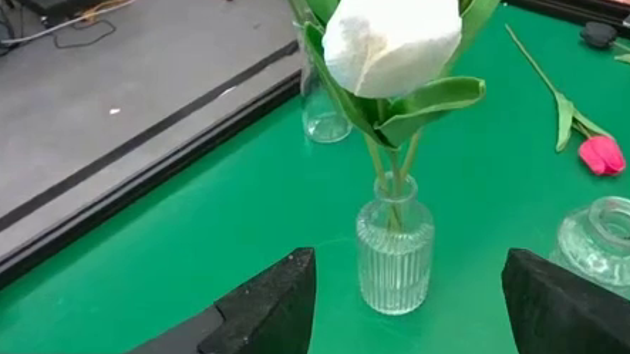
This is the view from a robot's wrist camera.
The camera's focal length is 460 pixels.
> If you measured from the camera, how much farther would the spot at (430, 272) be than the spot at (319, 26)? I need it in m. Answer in a sentence.
With the spot at (319, 26) set to zero depth, the spot at (430, 272) sits at 0.139 m.
> am i right that the spot at (351, 243) is further from camera than the spot at (83, 77)
no
> What's the camera's distance to the spot at (329, 34)? I need it in m. Answer in a sentence.
The spot at (329, 34) sits 0.124 m from the camera.
> How far apart, point to point, are the spot at (329, 34) and the spot at (83, 77)? I need it in m. Answer in a sentence.
A straight line from the spot at (329, 34) to the spot at (83, 77) would be 2.645 m long.
